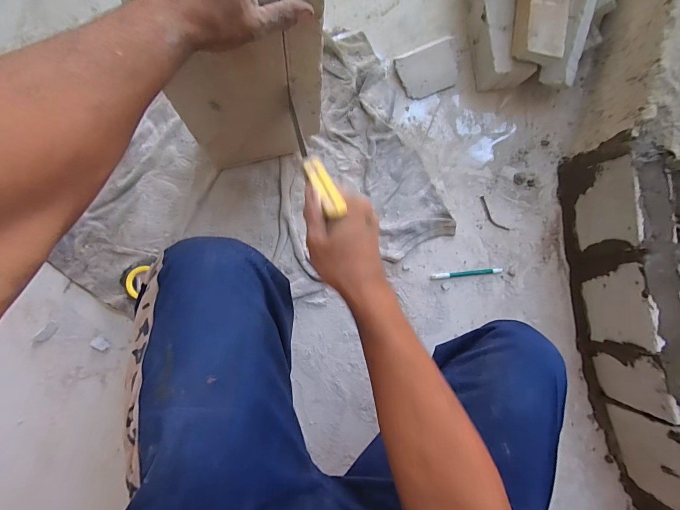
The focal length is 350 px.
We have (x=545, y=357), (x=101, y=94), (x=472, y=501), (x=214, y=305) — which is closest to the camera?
(x=101, y=94)

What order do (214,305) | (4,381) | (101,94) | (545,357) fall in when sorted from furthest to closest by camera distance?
(4,381) > (545,357) > (214,305) > (101,94)

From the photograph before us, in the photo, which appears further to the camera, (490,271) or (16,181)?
(490,271)

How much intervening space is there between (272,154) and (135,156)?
0.241m

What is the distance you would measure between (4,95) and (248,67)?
275 millimetres

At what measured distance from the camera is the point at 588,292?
2.242 ft

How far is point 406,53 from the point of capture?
0.686m

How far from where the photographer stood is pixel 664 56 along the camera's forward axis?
0.571 metres

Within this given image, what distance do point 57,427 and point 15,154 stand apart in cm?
65.7

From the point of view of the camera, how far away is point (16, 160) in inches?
7.10

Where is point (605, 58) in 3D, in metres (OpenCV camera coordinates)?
(0.538, -0.398, 0.706)

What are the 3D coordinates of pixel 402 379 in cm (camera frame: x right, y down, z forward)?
(5.6, 11.1, 31.2)

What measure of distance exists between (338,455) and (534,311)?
48.1 centimetres

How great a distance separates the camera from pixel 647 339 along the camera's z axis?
22.76 inches

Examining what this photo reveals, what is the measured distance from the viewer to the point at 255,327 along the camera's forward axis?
15.47 inches

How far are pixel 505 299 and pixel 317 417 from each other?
438 mm

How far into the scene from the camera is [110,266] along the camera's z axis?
2.023 feet

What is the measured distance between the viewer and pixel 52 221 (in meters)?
0.203

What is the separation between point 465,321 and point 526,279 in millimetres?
153

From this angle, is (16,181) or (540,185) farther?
(540,185)

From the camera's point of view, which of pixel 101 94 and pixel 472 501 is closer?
pixel 101 94

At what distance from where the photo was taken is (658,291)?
22.28 inches

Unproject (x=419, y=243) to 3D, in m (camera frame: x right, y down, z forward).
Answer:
(0.157, -0.022, 0.686)
